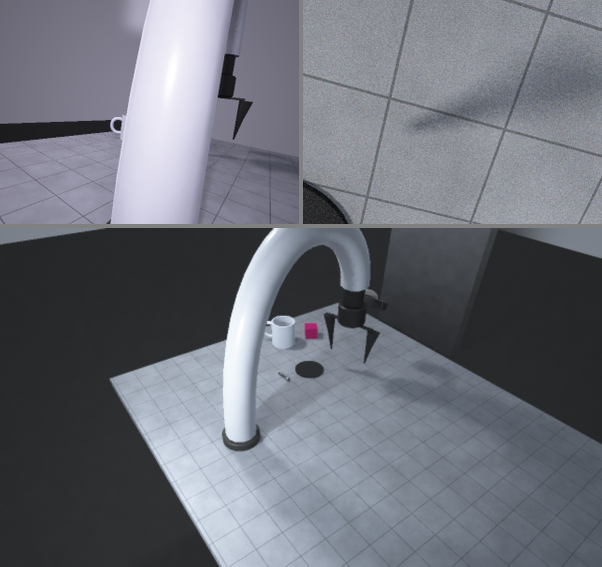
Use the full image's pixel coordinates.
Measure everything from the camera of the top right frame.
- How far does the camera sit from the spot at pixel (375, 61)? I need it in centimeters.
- 18.3cm
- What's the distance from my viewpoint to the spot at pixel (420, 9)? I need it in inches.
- 6.9in
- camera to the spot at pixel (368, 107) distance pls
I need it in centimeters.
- 19.2cm
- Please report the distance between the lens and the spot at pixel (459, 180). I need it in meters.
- 0.205m
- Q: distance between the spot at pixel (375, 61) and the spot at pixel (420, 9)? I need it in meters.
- 0.032m
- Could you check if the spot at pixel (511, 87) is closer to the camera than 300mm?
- yes
